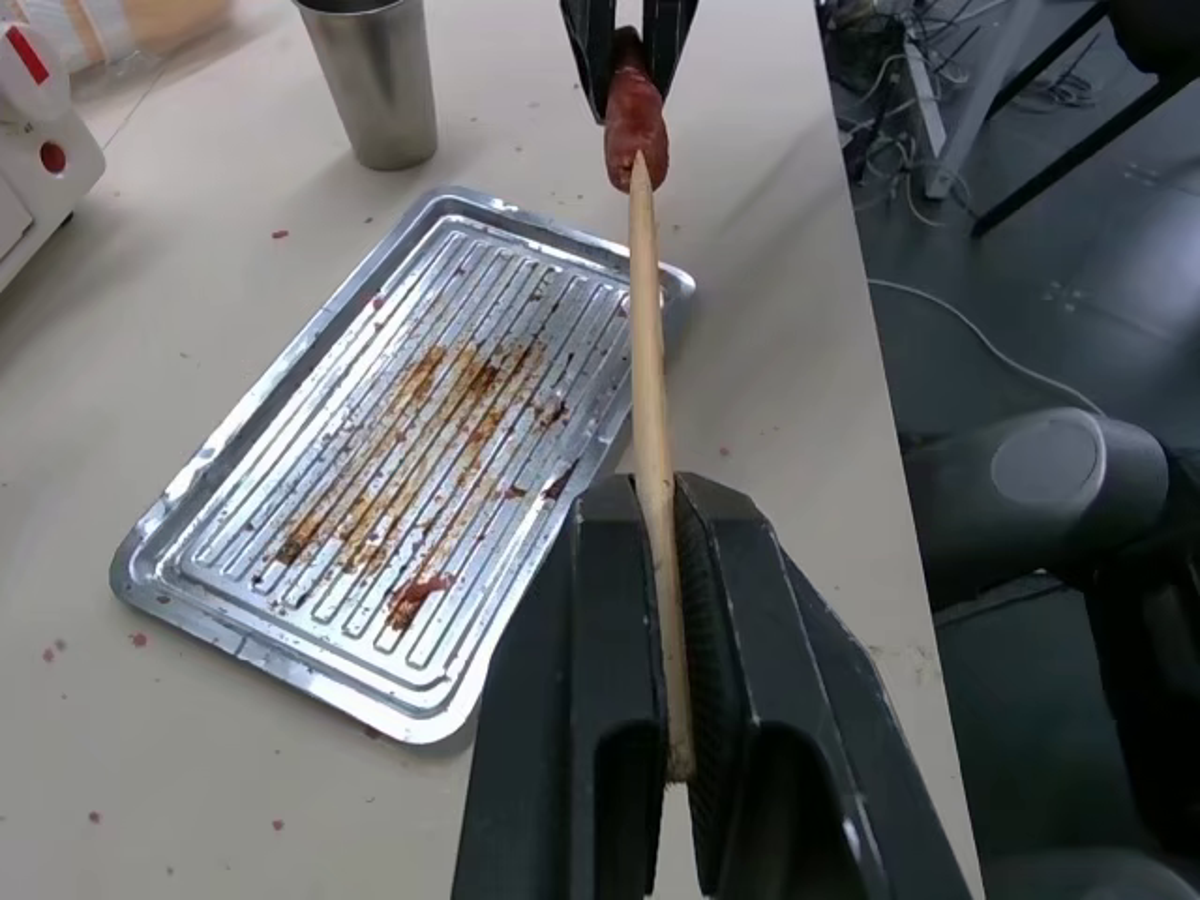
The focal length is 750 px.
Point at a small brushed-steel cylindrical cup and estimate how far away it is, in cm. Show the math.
Position in the image: (374, 79)
Edges: (329, 87), (430, 75)
Apparent size = sqrt((430 - 329)^2 + (87 - 75)^2) = 102 px
Real size: about 4.7 cm
Distance = focal length * real size / apparent size = 750 * 4.7 / 102 = 34.6 cm
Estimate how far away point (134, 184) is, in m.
0.373
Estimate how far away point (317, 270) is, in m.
0.335
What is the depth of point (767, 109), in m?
0.393
